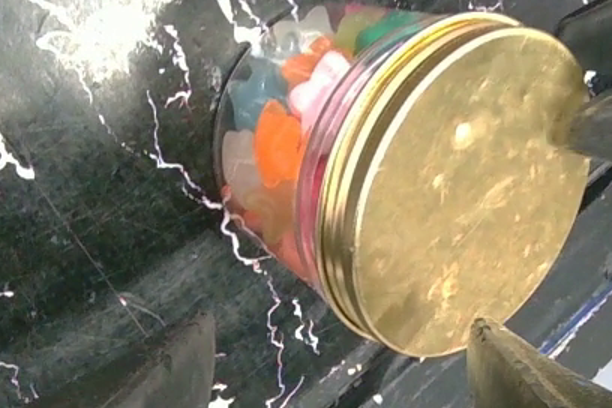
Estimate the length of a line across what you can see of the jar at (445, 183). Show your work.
Real span ≈ 10.0 cm
Endpoints: (216, 169), (581, 192)
Apparent span = √((581 - 216)² + (192 - 169)²) = 366 px
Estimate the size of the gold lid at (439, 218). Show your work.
Real span ≈ 7.7 cm
Endpoints: (389, 345), (517, 25)
Apparent span = √((517 - 389)² + (345 - 25)²) = 345 px
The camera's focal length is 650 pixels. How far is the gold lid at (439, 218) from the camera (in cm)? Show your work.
Depth = focal length · real span / apparent span = 650 · 7.7 / 345 = 14.5 cm
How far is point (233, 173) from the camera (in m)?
0.175
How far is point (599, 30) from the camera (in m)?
0.176
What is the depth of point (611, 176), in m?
0.323
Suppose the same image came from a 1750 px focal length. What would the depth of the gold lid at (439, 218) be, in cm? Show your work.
Depth = focal length · real span / apparent span = 1750 · 7.7 / 345 = 39.1 cm
